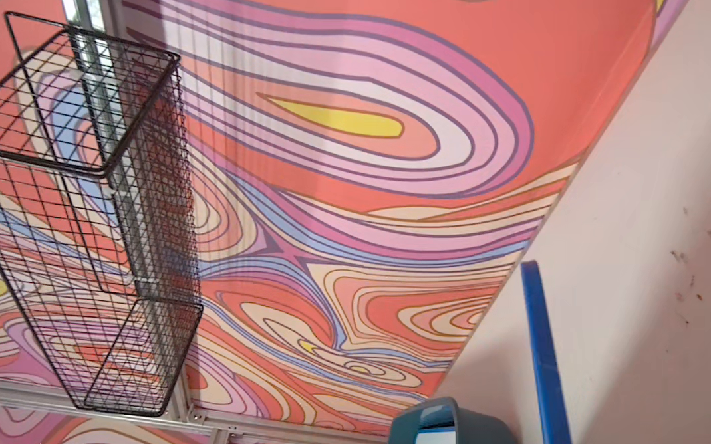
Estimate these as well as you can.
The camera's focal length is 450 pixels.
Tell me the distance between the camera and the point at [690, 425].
approximately 22.8 cm

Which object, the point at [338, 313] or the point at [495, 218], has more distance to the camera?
the point at [338, 313]

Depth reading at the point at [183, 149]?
approximately 53.9 cm

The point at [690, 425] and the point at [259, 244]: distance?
approximately 51.7 cm

